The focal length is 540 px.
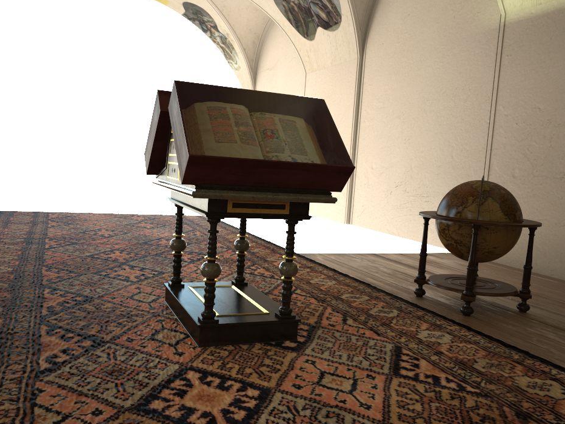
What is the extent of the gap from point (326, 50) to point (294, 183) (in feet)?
38.4

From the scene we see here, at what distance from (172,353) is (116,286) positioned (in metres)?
2.07

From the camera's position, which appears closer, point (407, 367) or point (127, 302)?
point (407, 367)

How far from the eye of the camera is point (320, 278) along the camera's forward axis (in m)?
6.73

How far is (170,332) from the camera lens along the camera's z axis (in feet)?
14.0

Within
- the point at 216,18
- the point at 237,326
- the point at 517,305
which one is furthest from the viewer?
the point at 216,18

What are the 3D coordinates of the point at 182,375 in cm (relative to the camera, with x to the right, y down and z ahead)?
(-64, 105, 343)

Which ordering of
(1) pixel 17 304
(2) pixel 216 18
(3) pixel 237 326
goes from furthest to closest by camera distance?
(2) pixel 216 18 → (1) pixel 17 304 → (3) pixel 237 326

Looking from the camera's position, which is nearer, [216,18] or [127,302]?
[127,302]

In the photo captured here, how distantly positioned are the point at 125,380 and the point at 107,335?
0.88 m

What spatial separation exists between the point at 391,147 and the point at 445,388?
9239mm

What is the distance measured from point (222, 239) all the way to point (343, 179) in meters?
5.62

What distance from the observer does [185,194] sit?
3860mm

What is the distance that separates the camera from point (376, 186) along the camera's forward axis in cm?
1276

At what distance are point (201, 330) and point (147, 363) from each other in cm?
50

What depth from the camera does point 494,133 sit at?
9235 millimetres

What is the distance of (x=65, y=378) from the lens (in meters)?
3.27

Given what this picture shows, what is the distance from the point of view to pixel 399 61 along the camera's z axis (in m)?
12.0

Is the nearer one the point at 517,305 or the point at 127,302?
the point at 127,302

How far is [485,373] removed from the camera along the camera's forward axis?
380 centimetres

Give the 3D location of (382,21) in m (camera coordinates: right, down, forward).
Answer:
(2.36, -4.48, 12.72)

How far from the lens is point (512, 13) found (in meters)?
8.97

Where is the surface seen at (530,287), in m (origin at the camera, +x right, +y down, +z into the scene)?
(3.31, 1.01, 7.15)
